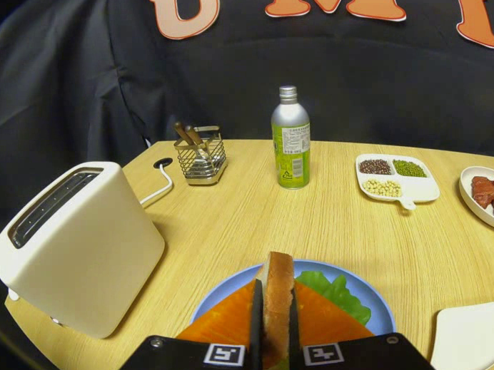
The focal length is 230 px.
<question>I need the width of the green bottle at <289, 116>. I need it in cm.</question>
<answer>Around 6.0 cm, I'd say.</answer>
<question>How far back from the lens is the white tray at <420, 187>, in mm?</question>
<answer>That's 378 mm.</answer>
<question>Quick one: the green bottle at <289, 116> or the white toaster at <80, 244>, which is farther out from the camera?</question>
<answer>That's the green bottle.</answer>
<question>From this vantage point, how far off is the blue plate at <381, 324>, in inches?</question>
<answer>The blue plate at <381, 324> sits about 7.1 in away.</answer>
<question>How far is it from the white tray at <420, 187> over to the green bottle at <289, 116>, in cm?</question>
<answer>Close to 28.0 cm.</answer>
